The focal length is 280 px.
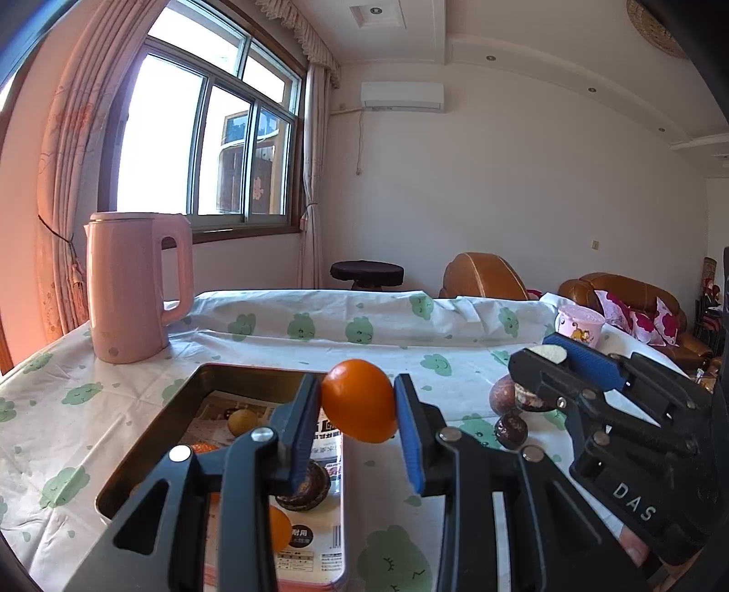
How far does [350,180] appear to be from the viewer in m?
2.432

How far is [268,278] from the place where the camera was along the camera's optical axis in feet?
6.494

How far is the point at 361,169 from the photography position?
2.381 meters

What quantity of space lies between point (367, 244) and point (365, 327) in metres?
2.217

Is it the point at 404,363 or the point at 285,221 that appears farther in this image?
the point at 285,221

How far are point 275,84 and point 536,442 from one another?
8.997 feet

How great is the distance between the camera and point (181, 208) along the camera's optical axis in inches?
46.57

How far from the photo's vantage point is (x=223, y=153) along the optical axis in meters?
1.400

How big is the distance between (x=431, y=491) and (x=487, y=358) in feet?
1.248

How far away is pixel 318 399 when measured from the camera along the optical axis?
0.110m

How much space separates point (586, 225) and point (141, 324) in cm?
319.0

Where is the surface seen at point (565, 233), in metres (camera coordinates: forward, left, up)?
(2.063, -2.016, 0.754)

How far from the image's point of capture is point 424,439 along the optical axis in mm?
76

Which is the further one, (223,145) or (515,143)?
(515,143)

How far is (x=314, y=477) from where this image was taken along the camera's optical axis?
158 millimetres

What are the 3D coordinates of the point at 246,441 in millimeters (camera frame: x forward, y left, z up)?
(72, 33, -39)

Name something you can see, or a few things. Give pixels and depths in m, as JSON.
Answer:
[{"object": "yellow fruit", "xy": [242, 421], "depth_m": 0.213}, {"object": "dark round fruit", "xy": [310, 487], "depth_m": 0.154}, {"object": "orange", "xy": [360, 401], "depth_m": 0.110}, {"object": "metal tray", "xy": [151, 433], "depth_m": 0.152}]
